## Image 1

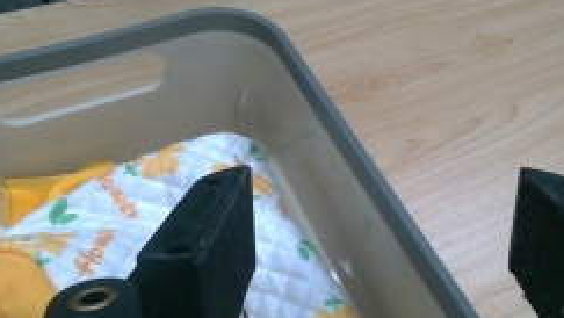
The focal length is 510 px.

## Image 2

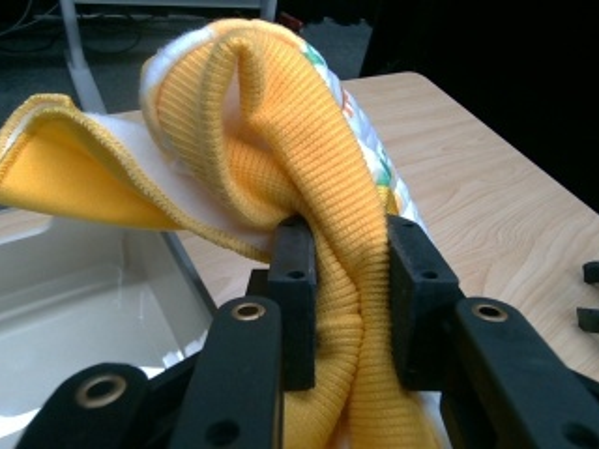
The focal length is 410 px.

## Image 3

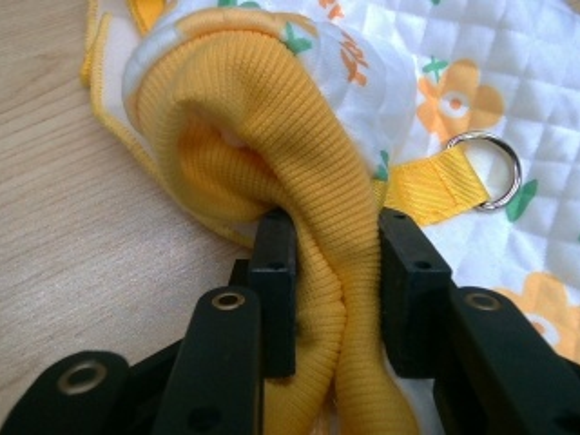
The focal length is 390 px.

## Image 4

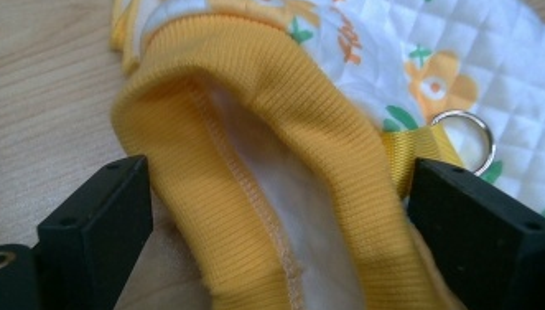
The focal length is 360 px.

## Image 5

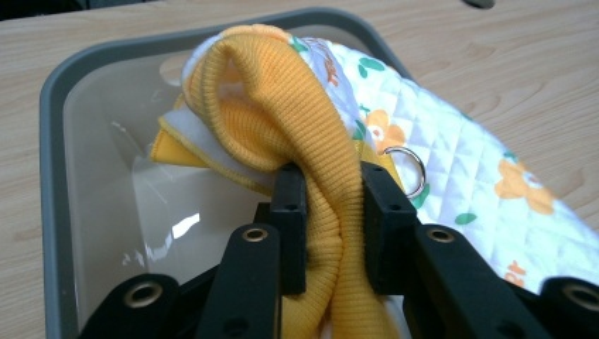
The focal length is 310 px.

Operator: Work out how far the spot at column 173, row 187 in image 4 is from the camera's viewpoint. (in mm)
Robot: 86 mm.
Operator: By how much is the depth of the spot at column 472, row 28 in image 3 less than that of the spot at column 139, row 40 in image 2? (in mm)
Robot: 1617 mm.
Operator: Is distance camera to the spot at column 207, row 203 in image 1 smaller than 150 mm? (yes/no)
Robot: Yes.
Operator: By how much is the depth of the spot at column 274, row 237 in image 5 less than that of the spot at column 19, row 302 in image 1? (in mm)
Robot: 130 mm.
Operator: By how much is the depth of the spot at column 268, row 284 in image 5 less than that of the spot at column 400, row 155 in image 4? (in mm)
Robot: 38 mm.
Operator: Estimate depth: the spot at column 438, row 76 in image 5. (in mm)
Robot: 316 mm.
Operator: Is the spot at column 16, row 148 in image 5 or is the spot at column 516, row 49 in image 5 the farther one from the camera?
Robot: The spot at column 516, row 49 in image 5.
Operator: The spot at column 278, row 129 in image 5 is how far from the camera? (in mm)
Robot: 96 mm.
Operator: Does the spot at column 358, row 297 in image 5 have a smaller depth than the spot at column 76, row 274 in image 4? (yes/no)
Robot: No.
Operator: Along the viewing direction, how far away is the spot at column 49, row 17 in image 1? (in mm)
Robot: 402 mm.
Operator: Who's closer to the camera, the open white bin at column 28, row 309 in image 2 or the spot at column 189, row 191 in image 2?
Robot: The spot at column 189, row 191 in image 2.
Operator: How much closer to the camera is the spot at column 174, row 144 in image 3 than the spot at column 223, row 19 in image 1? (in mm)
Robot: 179 mm.
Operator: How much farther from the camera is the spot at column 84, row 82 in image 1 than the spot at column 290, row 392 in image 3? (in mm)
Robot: 180 mm.
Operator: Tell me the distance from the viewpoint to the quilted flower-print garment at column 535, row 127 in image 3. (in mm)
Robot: 117 mm.
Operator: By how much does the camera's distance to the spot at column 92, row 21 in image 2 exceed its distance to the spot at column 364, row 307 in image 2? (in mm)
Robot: 1659 mm.
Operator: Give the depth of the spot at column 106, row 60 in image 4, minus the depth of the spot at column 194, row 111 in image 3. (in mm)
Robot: 48 mm.
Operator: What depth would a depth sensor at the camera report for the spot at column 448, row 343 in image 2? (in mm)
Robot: 76 mm.
